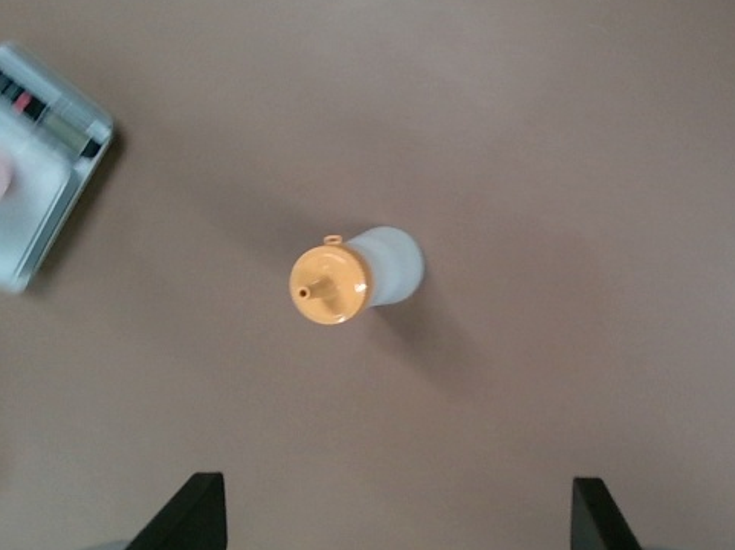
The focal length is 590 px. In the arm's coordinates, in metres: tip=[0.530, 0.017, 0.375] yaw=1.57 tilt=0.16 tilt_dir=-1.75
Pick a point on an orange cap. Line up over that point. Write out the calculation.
Orange cap: pixel (332, 283)
Where the gripper would land: (491, 302)
Offset right in the picture ≈ -0.093 m
Offset up in the picture ≈ 0.035 m
Picture right, in the arm's axes = (cos(yaw), sin(yaw)) = (cos(1.57), sin(1.57)) = (0.001, 1.000)
Picture up, in the arm's axes = (-sin(yaw), cos(yaw)) = (-1.000, 0.001)
Move = offset right × picture right + offset up × picture up = -0.093 × (0.001, 1.000) + 0.035 × (-1.000, 0.001) = (-0.035, -0.093) m
Target = tip + move = (0.530, 0.017) + (-0.035, -0.093) = (0.495, -0.076) m
Length of the move = √((-0.035)² + (-0.093)²) = 0.099 m
Already lined up (within 0.02 m)? 0.099 ≥ 0.02, so no
